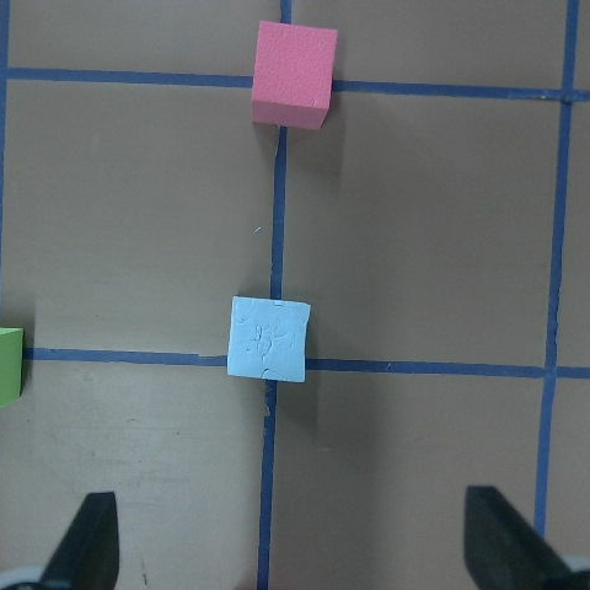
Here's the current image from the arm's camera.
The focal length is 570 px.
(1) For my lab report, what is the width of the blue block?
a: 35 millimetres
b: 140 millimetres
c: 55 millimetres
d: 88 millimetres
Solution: c: 55 millimetres
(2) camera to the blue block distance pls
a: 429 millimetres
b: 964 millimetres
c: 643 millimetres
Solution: a: 429 millimetres
